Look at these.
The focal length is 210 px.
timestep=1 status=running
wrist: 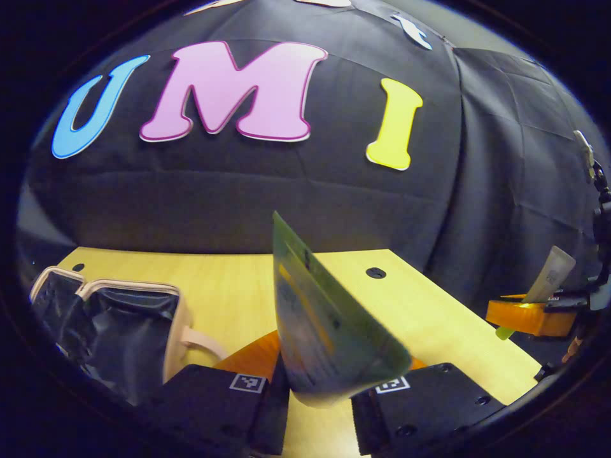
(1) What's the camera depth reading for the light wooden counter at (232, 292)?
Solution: 37.9 centimeters
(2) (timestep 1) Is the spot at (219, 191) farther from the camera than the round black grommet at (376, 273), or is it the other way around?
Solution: The round black grommet at (376, 273)
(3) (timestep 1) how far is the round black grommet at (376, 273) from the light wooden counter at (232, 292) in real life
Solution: 34.9 centimeters
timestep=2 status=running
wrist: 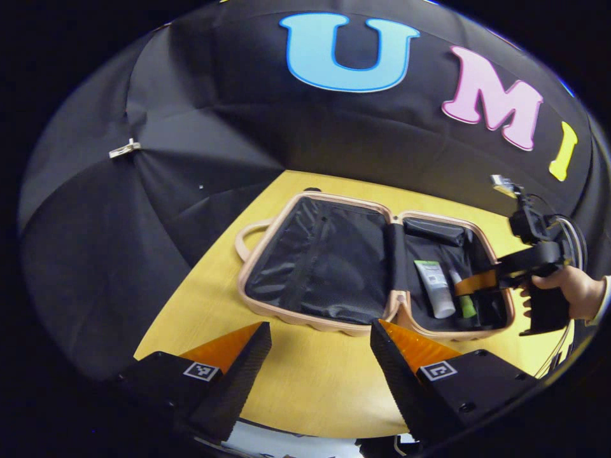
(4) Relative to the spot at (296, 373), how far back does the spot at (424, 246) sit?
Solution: 18.9 centimeters
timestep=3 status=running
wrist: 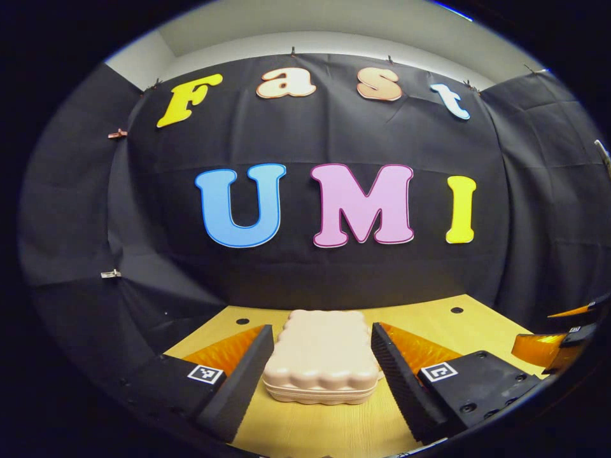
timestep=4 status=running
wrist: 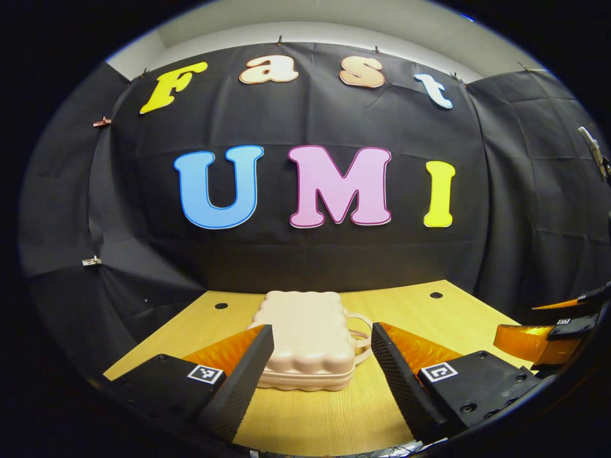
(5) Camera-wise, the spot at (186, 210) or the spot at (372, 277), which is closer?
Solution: The spot at (186, 210)
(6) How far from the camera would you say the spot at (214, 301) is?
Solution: 73.2 centimeters
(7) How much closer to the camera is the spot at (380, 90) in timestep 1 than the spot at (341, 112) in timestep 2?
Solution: 7.7 centimeters
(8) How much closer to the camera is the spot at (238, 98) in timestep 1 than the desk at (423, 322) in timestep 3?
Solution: 28.3 centimeters
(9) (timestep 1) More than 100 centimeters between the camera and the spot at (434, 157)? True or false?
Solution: False
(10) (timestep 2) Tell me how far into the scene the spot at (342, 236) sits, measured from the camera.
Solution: 40.2 centimeters
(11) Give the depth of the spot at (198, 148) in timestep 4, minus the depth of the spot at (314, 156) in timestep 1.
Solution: 22.7 centimeters
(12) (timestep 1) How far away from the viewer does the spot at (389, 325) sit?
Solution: 30.9 centimeters
